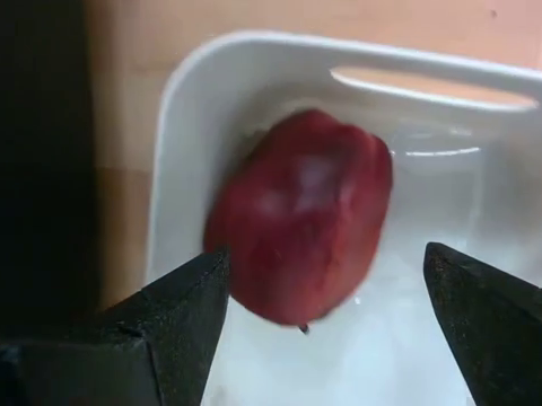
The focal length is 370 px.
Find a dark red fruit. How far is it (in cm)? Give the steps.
Position in the image: (303, 230)
Endpoints: (257, 314), (340, 122)
Size in pixels = √((340 - 257)² + (314 - 122)²) = 209 px
Physical size ≈ 7.4 cm
Distance from the camera = focal length · physical size / size in pixels = 370 · 7.4 / 209 = 13.1 cm
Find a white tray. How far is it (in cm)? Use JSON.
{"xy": [530, 226], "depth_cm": 16.3}
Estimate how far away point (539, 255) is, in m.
0.163
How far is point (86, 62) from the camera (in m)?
0.178
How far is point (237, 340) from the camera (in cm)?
20.2
